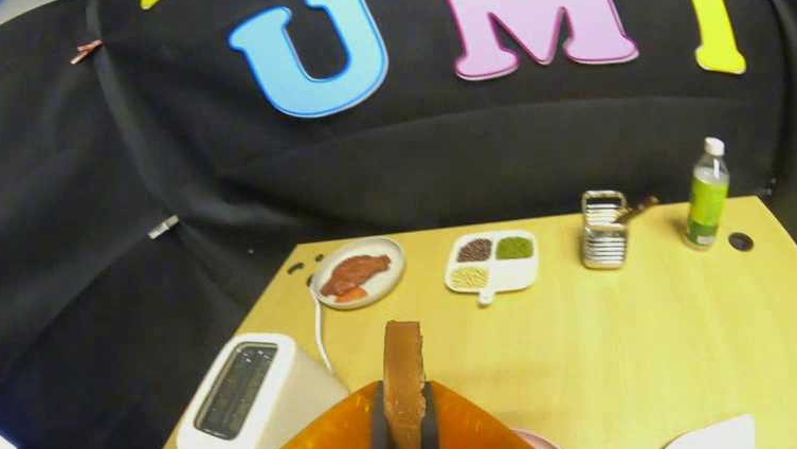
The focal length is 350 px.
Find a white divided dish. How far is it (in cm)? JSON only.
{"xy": [509, 274], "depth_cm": 54.2}
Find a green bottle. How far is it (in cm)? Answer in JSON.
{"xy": [698, 214], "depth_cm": 41.5}
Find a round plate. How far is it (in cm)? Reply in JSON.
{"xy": [378, 246], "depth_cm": 73.2}
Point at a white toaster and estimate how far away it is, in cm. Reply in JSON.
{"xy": [269, 389], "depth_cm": 29.6}
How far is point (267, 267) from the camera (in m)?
1.004
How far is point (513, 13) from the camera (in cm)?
43.3
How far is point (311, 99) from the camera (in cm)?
61.5
